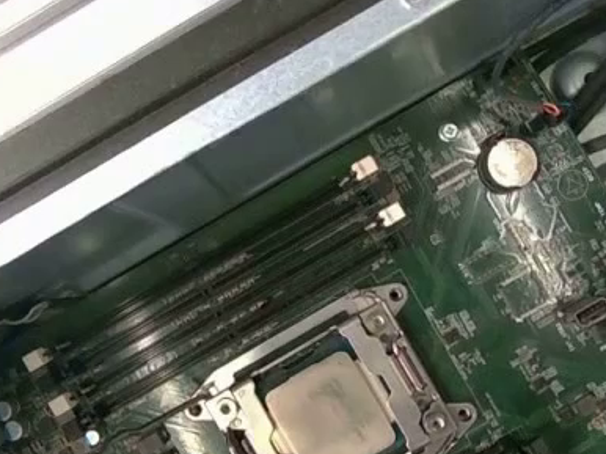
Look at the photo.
<question>Give the depth of the cpu cover @ (401, 349) relative to the camera. (in cm) No need to be exact. Number only.</question>
<answer>25</answer>
<question>What's the 3D distance the spot at pixel (13, 321) to the cpu cover @ (401, 349)? (in cm) No need to be exact. Number only.</question>
<answer>15</answer>
<question>Please report the distance between the lens and the spot at pixel (576, 307). (in cm) No need to be exact. Number only.</question>
<answer>25</answer>
<question>How far would I have to move to get from the spot at pixel (219, 362) to the spot at pixel (496, 321) in a straight line? (in cm) No need to be exact. Number only.</question>
<answer>11</answer>
<question>how far away is the spot at pixel (219, 362) from the camera in this shot
(in cm) No need to be exact. Number only.</question>
<answer>25</answer>
<question>The spot at pixel (595, 203): more than 50 centimetres from the lens or not? (Y/N)</question>
<answer>N</answer>
<question>Tell me the distance from the viewpoint to the spot at pixel (18, 325). (in cm) No need to be exact. Number only.</question>
<answer>24</answer>
